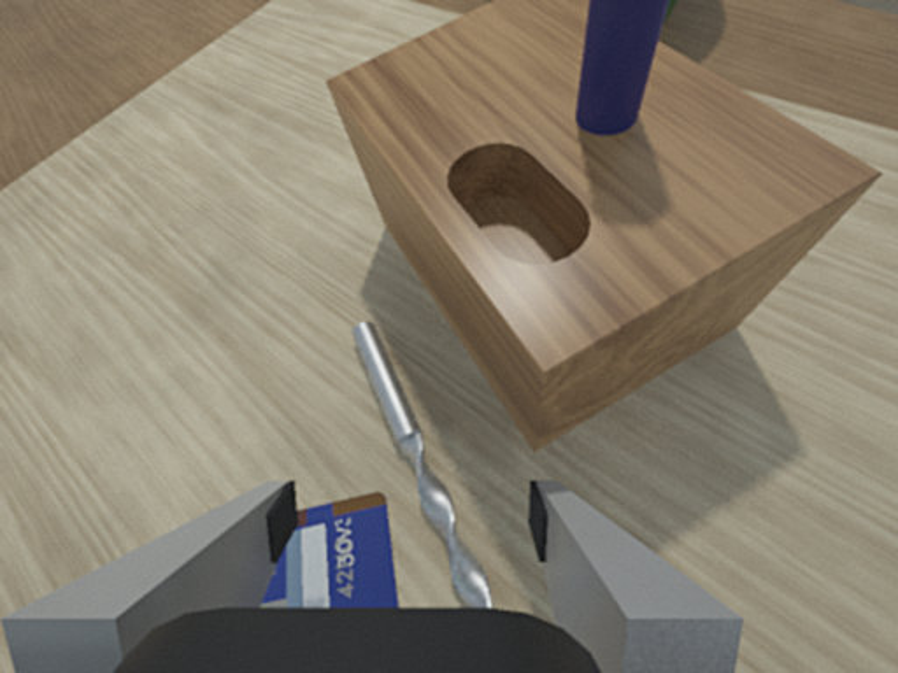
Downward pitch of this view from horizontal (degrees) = 61
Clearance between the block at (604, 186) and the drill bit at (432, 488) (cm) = 2.6
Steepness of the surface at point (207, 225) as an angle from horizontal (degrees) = 0
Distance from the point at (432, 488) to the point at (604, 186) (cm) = 10.1
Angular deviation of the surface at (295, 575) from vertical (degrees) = 90
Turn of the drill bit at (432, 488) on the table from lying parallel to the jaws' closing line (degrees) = 65
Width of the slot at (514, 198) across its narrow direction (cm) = 2.4
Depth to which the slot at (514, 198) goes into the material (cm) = 1.9
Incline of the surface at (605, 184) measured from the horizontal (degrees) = 0
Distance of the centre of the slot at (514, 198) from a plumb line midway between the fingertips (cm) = 7.2
